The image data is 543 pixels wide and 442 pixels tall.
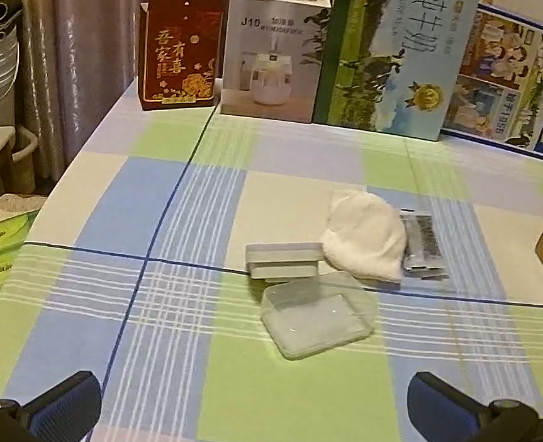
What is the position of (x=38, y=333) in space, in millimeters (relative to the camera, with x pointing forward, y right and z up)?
(337, -187, -87)

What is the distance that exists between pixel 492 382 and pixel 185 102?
536mm

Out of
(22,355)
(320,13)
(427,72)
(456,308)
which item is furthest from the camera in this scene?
(427,72)

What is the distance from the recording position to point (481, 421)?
9.1 cm

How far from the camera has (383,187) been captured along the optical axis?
569mm

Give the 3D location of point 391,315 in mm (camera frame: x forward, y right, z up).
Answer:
(405, 107, -83)

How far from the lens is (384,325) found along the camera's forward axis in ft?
1.294

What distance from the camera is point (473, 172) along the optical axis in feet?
2.102

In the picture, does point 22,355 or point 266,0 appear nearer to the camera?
point 22,355

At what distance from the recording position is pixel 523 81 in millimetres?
652

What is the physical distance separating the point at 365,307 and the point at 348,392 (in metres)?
0.094

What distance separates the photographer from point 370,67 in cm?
62.5

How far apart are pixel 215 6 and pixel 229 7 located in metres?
0.027

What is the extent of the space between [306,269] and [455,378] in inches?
6.21

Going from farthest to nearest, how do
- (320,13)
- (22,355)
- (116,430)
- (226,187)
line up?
(320,13) > (226,187) > (22,355) > (116,430)

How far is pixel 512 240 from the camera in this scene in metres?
0.523

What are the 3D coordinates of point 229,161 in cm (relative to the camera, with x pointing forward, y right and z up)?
(57.0, -5.1, 7.3)

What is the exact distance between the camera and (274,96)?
0.652m

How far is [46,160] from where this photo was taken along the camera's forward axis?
5.406 ft

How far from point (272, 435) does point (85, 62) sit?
5.030 feet

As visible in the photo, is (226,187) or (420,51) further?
(420,51)

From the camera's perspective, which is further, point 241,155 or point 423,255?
point 241,155

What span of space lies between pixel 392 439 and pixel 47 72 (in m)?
1.608
